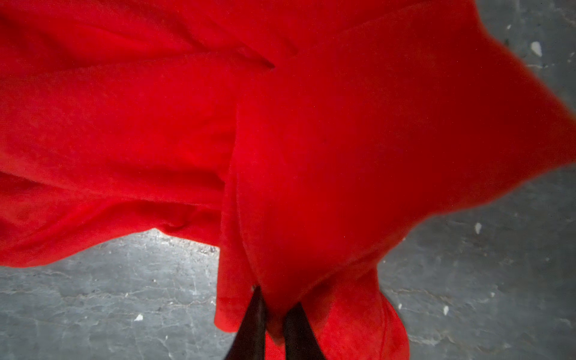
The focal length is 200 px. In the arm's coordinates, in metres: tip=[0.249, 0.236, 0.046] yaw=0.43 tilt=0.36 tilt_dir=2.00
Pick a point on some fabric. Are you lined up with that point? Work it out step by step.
Fabric: at (189, 123)
Spot straight below the gripper: (273, 295)
Offset right in the image ≈ -0.041 m
Offset up in the image ≈ 0.076 m
Image right, in the arm's axes = (cos(yaw), sin(yaw)) = (cos(0.43), sin(0.43)) = (0.909, 0.417)
Image up, in the arm's axes = (-sin(yaw), cos(yaw)) = (-0.417, 0.909)
Move = offset right × image right + offset up × image up = -0.041 × (0.909, 0.417) + 0.076 × (-0.417, 0.909) = (-0.069, 0.052) m
Goal = tip + move = (0.249, 0.236) + (-0.069, 0.052) = (0.180, 0.288) m
Distance to move = √((-0.069)² + 0.052²) = 0.086 m
Lined up (within 0.02 m)? 0.086 ≥ 0.02, so no
